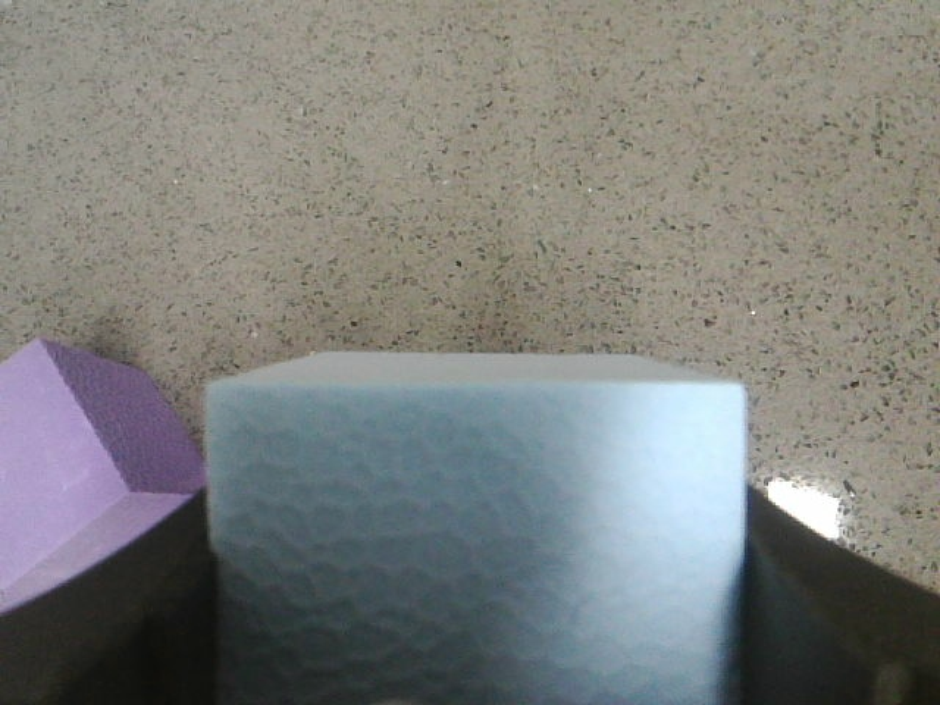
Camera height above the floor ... 0.256 m
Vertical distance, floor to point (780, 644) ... 0.170 m
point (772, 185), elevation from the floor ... 0.000 m
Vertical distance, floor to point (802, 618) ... 0.176 m
